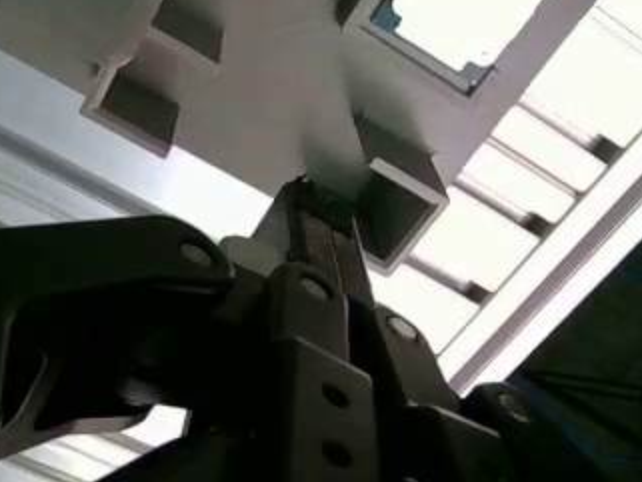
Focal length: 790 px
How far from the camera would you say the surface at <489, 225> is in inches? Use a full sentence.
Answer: The surface at <489, 225> appears at a camera distance of 13.4 inches.
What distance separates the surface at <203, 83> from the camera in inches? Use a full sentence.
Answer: From the lens, the surface at <203, 83> is about 11.5 inches away.
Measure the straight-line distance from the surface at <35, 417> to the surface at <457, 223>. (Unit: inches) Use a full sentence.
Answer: distance from the surface at <35, 417> to the surface at <457, 223> is roughly 9.9 inches
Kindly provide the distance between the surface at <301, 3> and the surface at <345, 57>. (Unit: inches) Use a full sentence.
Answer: distance from the surface at <301, 3> to the surface at <345, 57> is roughly 1.0 inches
